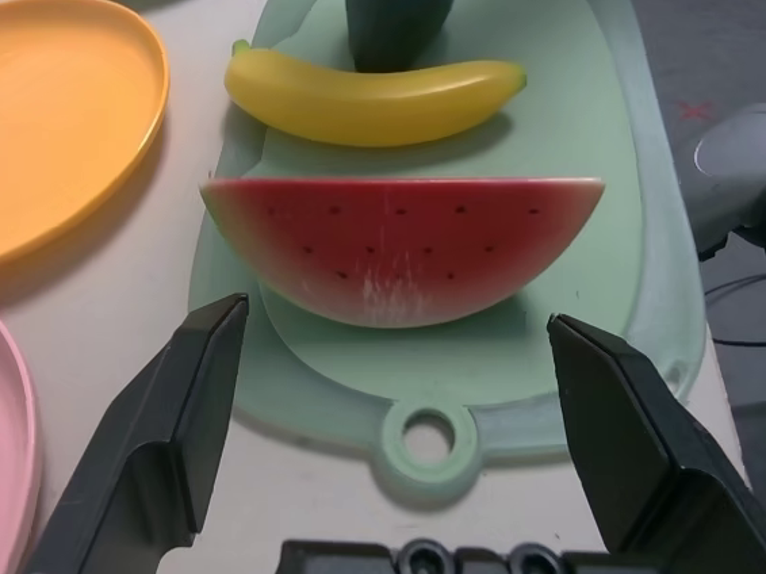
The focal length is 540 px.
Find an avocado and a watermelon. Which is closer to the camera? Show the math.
Avocado: at (398, 7), depth ≈ 26.9 cm
Watermelon: at (368, 252), depth ≈ 17.2 cm
Depths: 17.2 < 26.9
Closer: watermelon
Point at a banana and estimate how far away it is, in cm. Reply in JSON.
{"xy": [310, 102], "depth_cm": 25.1}
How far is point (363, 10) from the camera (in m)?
0.28
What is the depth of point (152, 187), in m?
0.26
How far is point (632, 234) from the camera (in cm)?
21.5
